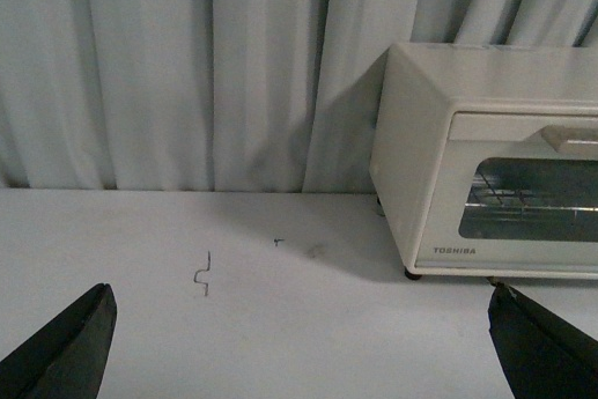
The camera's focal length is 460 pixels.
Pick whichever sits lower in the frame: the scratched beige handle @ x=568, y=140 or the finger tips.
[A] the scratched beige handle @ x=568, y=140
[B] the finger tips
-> B
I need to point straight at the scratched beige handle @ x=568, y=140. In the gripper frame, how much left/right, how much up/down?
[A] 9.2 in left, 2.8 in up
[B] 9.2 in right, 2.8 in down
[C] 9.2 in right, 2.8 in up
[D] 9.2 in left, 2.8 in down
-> B
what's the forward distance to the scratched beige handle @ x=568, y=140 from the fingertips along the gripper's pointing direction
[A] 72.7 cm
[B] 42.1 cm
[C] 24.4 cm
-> C
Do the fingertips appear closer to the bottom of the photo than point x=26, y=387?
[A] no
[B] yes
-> A
